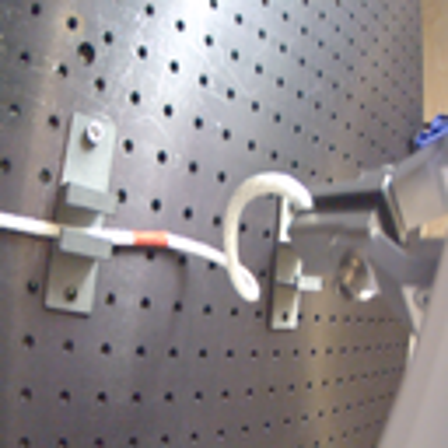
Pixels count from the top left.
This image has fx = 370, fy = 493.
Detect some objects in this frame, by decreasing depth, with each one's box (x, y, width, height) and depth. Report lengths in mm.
1. gray metal bracket: [270, 200, 52, 129]; 295 mm
2. gray metal bracket: [46, 112, 70, 203]; 185 mm

